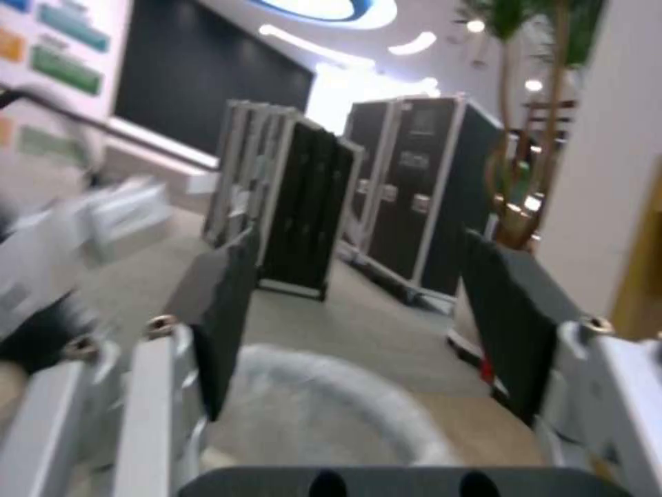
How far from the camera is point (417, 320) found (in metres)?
2.149

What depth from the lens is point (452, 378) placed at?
58.21 inches

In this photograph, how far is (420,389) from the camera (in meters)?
1.238

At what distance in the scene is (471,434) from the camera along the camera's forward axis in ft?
3.588

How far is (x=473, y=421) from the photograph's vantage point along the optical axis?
119.2cm
